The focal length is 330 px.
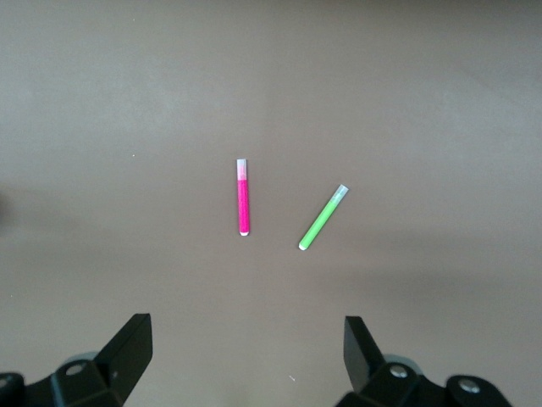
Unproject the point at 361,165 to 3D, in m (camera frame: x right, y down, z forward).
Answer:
(0.150, -0.066, 0.558)

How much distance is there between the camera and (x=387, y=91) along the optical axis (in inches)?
21.16

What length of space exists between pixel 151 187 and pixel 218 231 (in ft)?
0.460

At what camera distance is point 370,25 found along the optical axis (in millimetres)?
523

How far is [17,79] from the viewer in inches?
21.87

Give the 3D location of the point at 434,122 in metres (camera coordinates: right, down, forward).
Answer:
(0.269, -0.137, 0.543)

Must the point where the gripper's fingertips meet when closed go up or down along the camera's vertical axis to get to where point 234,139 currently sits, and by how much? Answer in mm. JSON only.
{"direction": "up", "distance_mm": 171}

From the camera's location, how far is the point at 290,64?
1.759ft

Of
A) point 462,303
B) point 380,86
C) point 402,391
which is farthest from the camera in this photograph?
point 462,303

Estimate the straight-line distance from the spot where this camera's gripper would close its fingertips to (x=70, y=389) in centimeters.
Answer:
8.3

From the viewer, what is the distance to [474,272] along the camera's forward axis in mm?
581

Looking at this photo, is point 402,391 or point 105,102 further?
point 105,102

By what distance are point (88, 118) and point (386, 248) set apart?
567mm

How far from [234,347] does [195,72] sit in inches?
19.67

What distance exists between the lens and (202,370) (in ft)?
2.069

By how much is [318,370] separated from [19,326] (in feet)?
1.907

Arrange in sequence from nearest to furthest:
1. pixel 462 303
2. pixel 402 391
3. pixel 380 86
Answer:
pixel 402 391 < pixel 380 86 < pixel 462 303

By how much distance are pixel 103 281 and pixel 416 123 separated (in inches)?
24.60

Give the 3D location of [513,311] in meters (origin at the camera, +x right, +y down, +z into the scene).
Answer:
(0.437, 0.194, 0.589)

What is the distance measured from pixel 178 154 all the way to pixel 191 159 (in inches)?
0.99

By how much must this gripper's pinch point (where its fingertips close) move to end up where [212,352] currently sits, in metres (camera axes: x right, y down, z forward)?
(-0.106, 0.222, 0.460)

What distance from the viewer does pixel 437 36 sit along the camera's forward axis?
52.2 cm

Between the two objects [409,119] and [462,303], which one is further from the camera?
[462,303]

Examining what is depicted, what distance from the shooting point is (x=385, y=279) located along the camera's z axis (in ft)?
1.930

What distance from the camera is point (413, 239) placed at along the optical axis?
0.575 meters

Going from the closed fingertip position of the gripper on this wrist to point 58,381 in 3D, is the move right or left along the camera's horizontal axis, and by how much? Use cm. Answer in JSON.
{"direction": "left", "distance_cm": 5.4}
